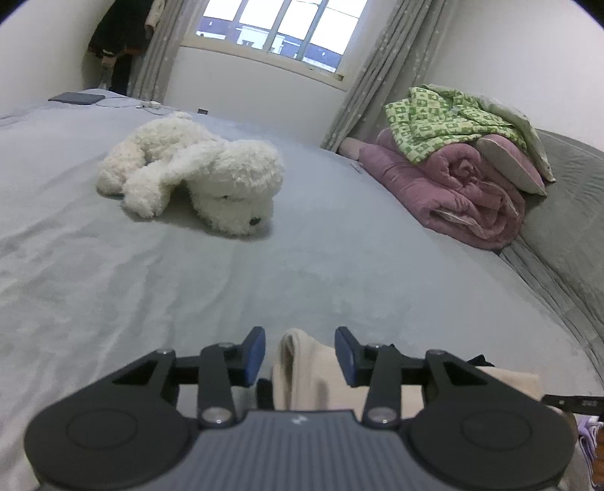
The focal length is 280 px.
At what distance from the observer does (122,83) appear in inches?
61.07

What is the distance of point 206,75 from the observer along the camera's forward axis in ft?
5.905

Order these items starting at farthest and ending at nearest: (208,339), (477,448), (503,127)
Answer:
(503,127)
(208,339)
(477,448)

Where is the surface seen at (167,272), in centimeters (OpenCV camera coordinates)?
(-12.7, 0.7, 25.0)

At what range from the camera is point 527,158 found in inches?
27.83

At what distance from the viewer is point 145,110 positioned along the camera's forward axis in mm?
866

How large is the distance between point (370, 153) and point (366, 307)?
0.990 m

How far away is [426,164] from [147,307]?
86.8cm

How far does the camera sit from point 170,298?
0.744ft

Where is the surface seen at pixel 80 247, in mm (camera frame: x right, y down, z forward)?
(-220, -18, 220)

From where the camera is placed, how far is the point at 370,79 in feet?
5.908

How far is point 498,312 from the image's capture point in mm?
476

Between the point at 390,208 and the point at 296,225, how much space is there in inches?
17.12

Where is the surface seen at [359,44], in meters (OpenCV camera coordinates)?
(0.506, -1.869, 1.794)

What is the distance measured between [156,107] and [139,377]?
126.0 centimetres

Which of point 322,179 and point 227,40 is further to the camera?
point 227,40

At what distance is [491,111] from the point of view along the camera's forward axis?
0.763m

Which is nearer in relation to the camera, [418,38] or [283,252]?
[283,252]

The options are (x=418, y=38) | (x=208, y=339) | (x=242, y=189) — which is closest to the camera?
(x=208, y=339)

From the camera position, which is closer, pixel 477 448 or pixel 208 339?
pixel 477 448

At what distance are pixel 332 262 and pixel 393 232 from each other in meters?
0.281

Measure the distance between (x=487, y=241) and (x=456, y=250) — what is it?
28.3cm

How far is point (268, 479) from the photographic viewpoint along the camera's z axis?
0.040 meters
